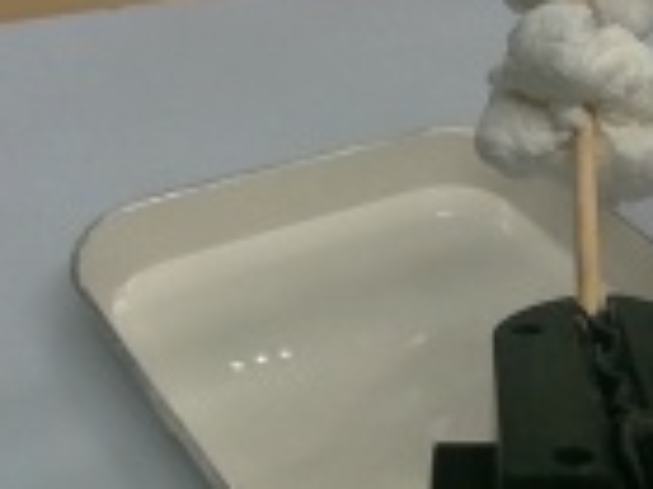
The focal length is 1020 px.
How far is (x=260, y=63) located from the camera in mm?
399

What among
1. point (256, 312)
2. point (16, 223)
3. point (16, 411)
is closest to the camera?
point (16, 411)

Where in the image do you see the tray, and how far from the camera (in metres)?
(303, 312), 0.284 metres

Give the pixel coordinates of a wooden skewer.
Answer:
[580, 223]

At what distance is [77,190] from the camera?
325mm

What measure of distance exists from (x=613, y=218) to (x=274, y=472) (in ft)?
0.433

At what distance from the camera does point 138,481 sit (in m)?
0.237

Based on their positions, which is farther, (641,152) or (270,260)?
(270,260)

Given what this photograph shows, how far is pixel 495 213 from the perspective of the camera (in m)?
0.329

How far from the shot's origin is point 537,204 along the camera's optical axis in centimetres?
32.4

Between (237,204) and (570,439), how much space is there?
23.0cm

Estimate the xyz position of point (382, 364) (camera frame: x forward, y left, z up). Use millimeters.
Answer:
(270, -15, -32)

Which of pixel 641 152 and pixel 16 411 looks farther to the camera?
pixel 16 411

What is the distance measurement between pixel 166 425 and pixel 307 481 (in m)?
0.034

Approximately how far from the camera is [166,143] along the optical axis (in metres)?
0.351

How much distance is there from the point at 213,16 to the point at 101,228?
16.9 cm

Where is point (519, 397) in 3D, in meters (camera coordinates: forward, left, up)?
(0.088, -0.017, -0.013)

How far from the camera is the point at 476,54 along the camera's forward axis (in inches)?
16.57

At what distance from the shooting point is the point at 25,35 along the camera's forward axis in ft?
1.310
